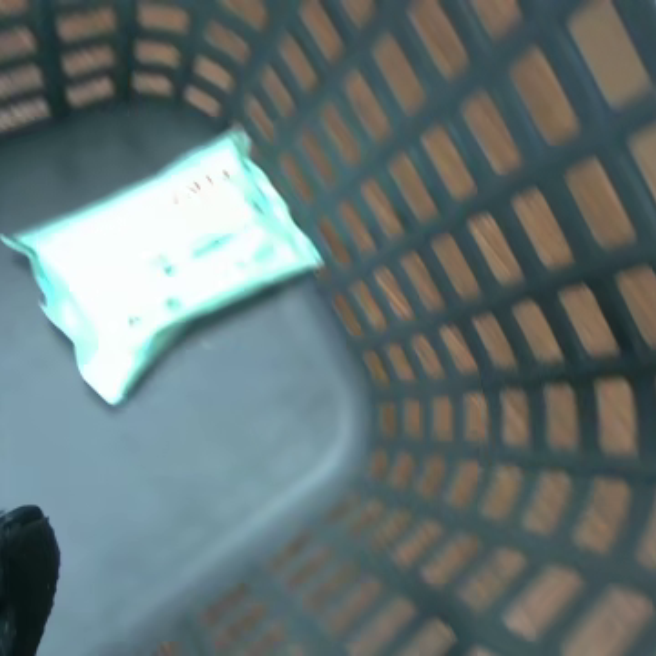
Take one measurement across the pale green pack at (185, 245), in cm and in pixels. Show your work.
True size: about 12.5 cm
Endpoints: (54, 323), (275, 193)
Size in pixels = sqrt((275 - 54)^2 + (323 - 193)^2) = 256 px
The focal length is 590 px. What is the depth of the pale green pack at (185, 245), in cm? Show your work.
Distance from the camera = focal length * true size / size in pixels = 590 * 12.5 / 256 = 28.8 cm
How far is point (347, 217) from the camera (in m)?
0.281
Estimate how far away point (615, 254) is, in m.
0.181
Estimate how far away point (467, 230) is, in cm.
22.6
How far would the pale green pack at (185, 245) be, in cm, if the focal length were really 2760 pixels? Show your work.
Distance from the camera = focal length * true size / size in pixels = 2760 * 12.5 / 256 = 134.8 cm
